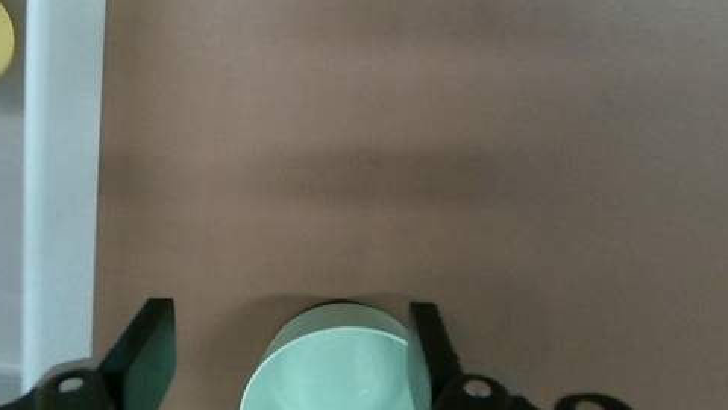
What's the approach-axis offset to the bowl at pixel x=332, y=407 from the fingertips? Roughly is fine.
~0.20 meters

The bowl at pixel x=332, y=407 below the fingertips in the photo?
yes

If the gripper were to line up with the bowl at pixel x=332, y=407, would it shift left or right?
right

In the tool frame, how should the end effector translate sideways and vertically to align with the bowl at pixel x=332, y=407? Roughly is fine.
0.01 meters right / 0.13 meters down

